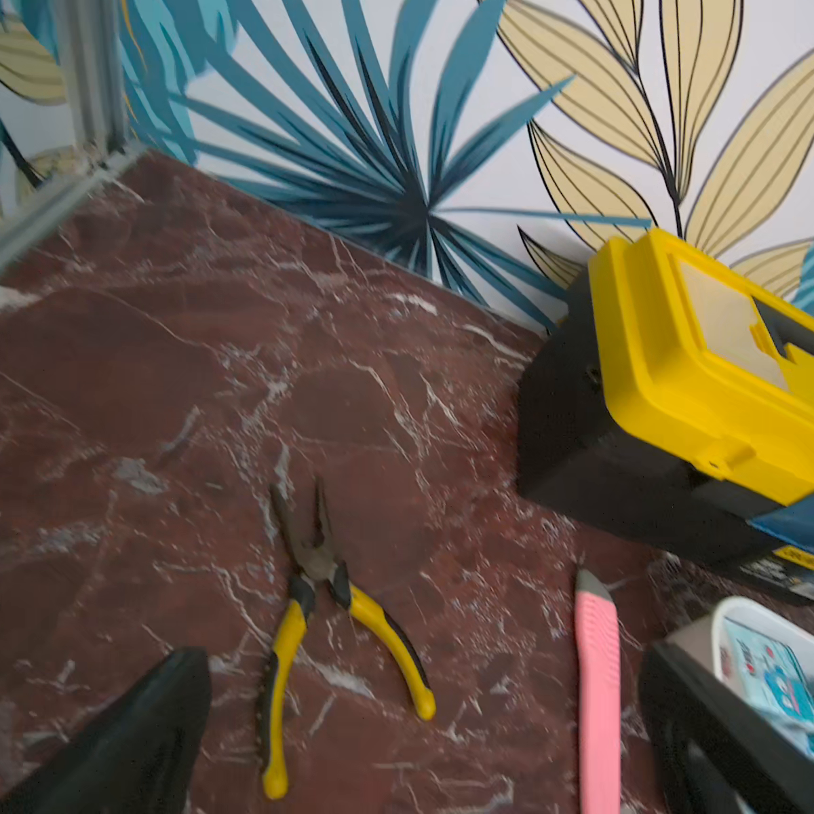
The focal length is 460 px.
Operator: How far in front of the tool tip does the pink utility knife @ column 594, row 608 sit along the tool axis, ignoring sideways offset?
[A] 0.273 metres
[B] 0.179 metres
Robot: B
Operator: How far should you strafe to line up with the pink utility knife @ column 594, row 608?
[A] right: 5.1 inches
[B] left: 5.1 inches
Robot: A
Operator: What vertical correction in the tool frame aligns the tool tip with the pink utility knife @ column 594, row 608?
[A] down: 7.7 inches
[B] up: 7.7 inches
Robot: A
